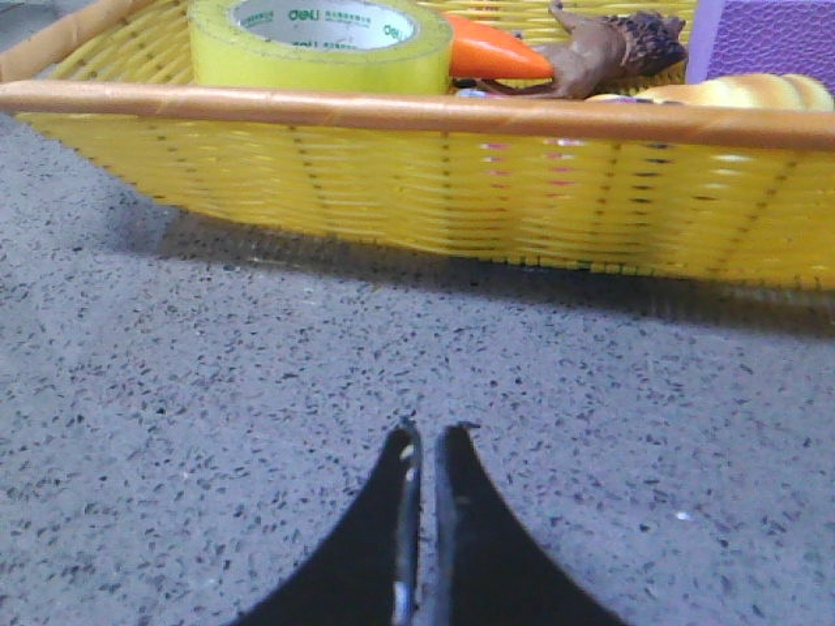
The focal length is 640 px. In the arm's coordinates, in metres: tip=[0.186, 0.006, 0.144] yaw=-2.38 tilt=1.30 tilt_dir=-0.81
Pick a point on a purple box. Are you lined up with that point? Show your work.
Purple box: at (763, 38)
Where the gripper would land if lowered straight down: (431, 592)
Error right in the image ≈ 0.159 m
Error up in the image ≈ 0.224 m
Image right, in the arm's axes = (cos(yaw), sin(yaw)) = (cos(-2.38), sin(-2.38)) = (-0.724, -0.690)
Image up, in the arm's axes = (-sin(yaw), cos(yaw)) = (0.690, -0.724)
Move = error right × image right + error up × image up = 0.159 × (-0.724, -0.690) + 0.224 × (0.690, -0.724) = (0.039, -0.272) m
New position = tip + move = (0.186, 0.006) + (0.039, -0.272) = (0.225, -0.266) m
Length of the move = √(0.039² + (-0.272)²) = 0.275 m
Lined up (within 0.02 m)? 0.275 ≥ 0.02, so no
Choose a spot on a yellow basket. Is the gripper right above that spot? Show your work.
Yellow basket: at (431, 184)
Where the gripper would land if lowered straight down: (431, 592)
Error right in the image ≈ 0.005 m
Error up in the image ≈ 0.101 m
Image right, in the arm's axes = (cos(yaw), sin(yaw)) = (cos(-2.38), sin(-2.38)) = (-0.724, -0.690)
Image up, in the arm's axes = (-sin(yaw), cos(yaw)) = (0.690, -0.724)
Move = error right × image right + error up × image up = 0.005 × (-0.724, -0.690) + 0.101 × (0.690, -0.724) = (0.066, -0.077) m
New position = tip + move = (0.186, 0.006) + (0.066, -0.077) = (0.252, -0.071) m
Length of the move = √(0.066² + (-0.077)²) = 0.101 m
Lined up (within 0.02 m)? 0.101 ≥ 0.02, so no
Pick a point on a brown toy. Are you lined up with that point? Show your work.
Brown toy: at (608, 55)
Where the gripper would land if lowered straight down: (431, 592)
Error right in the image ≈ 0.103 m
Error up in the image ≈ 0.271 m
Image right, in the arm's axes = (cos(yaw), sin(yaw)) = (cos(-2.38), sin(-2.38)) = (-0.724, -0.690)
Image up, in the arm's axes = (-sin(yaw), cos(yaw)) = (0.690, -0.724)
Move = error right × image right + error up × image up = 0.103 × (-0.724, -0.690) + 0.271 × (0.690, -0.724) = (0.112, -0.267) m
New position = tip + move = (0.186, 0.006) + (0.112, -0.267) = (0.298, -0.261) m
Length of the move = √(0.112² + (-0.267)²) = 0.290 m
Lined up (within 0.02 m)? 0.290 ≥ 0.02, so no
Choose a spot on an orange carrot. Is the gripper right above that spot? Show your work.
Orange carrot: at (492, 52)
Where the gripper would land if lowered straight down: (431, 592)
Error right in the image ≈ 0.040 m
Error up in the image ≈ 0.258 m
Image right, in the arm's axes = (cos(yaw), sin(yaw)) = (cos(-2.38), sin(-2.38)) = (-0.724, -0.690)
Image up, in the arm's axes = (-sin(yaw), cos(yaw)) = (0.690, -0.724)
Move = error right × image right + error up × image up = 0.040 × (-0.724, -0.690) + 0.258 × (0.690, -0.724) = (0.149, -0.214) m
New position = tip + move = (0.186, 0.006) + (0.149, -0.214) = (0.335, -0.208) m
Length of the move = √(0.149² + (-0.214)²) = 0.261 m
Lined up (within 0.02 m)? 0.261 ≥ 0.02, so no
